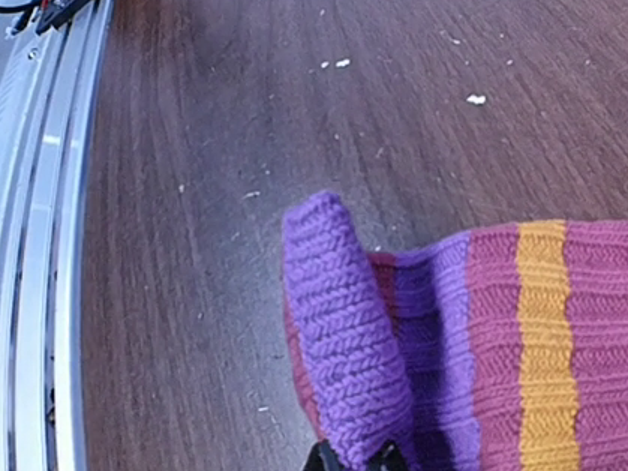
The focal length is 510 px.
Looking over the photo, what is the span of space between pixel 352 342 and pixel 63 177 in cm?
19.0

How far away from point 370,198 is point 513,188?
37 mm

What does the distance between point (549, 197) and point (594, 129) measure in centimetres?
2.1

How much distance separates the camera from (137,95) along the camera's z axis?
219mm

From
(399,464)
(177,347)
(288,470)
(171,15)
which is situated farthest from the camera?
(171,15)

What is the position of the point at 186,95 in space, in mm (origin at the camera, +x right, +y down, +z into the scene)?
(-52, -56, 196)

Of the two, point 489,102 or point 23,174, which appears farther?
point 23,174

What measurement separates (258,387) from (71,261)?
11.0 cm

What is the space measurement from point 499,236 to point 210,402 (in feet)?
0.284

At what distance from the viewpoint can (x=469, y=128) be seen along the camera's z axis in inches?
4.94

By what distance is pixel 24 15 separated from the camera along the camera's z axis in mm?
400

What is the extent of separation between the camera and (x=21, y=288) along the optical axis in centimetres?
20.3

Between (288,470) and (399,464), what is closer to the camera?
(399,464)

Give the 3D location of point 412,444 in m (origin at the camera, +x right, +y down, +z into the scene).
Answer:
(0.018, 0.039, 0.088)

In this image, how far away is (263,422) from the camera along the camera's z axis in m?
0.121

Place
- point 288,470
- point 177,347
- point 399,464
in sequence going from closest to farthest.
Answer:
point 399,464 < point 288,470 < point 177,347

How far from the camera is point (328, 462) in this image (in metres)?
0.083

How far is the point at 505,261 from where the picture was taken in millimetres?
93

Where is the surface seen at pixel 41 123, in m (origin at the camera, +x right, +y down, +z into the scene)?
(-0.161, -0.062, 0.264)

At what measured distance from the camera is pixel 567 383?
3.11 inches

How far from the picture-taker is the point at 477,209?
4.55 inches

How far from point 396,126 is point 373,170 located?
0.047 ft

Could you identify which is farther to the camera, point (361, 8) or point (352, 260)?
point (361, 8)
